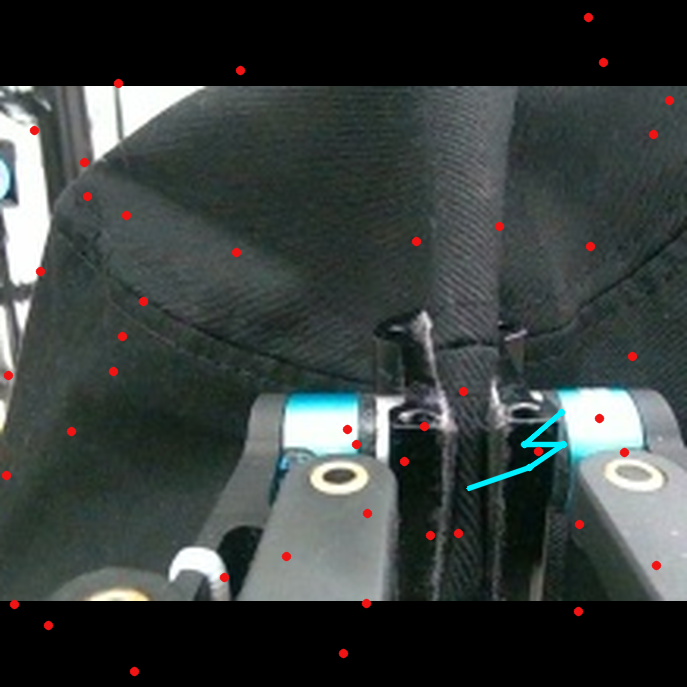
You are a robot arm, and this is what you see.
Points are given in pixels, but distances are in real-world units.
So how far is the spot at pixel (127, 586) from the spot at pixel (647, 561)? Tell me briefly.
Roughly 4.5 centimeters in a straight line.
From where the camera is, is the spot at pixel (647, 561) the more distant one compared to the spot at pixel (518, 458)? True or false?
false
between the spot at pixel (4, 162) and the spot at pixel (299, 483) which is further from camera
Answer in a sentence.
That would be the spot at pixel (4, 162).
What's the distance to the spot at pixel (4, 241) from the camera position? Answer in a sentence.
It's 137.3 centimeters away.
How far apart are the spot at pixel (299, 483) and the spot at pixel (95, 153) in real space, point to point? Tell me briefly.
Straight line: 160.5 centimeters.
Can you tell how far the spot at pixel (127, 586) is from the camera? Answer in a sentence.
It's 5.9 centimeters away.
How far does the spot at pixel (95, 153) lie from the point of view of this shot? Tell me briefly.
Looks like 152.1 centimeters.
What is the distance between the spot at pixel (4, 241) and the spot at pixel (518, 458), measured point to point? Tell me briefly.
Close to 147.9 centimeters.
